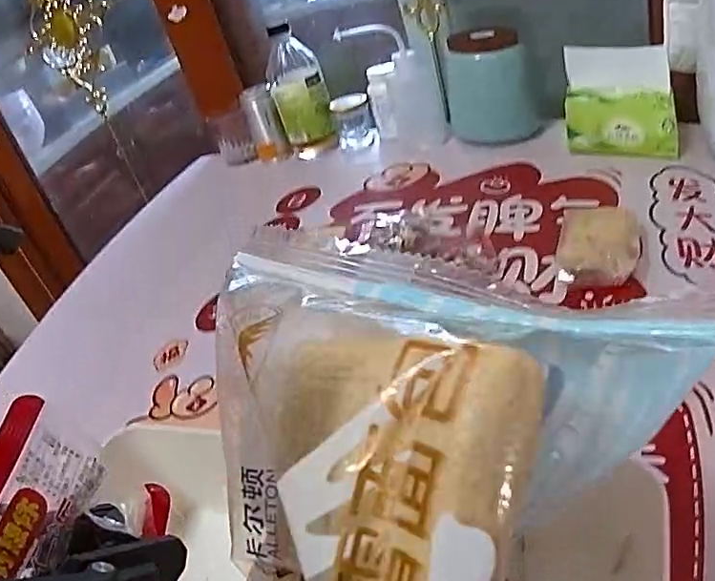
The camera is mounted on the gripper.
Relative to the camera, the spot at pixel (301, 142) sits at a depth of 79.7 cm.
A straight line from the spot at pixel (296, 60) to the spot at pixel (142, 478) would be 59.0 cm long.
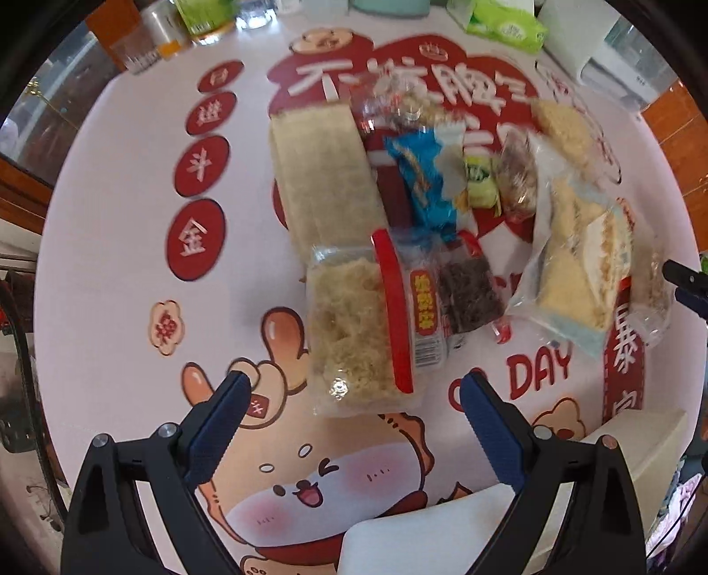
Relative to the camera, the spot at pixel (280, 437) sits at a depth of 15.3 cm.
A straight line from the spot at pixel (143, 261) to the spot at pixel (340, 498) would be 22.7 cm long.
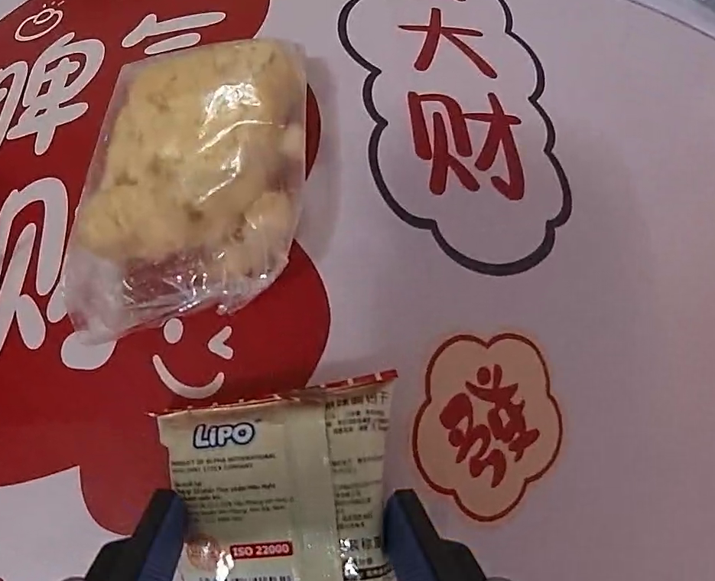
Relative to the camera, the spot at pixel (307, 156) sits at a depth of 15.6 cm.
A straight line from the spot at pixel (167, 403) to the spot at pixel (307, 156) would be 9.4 cm long.
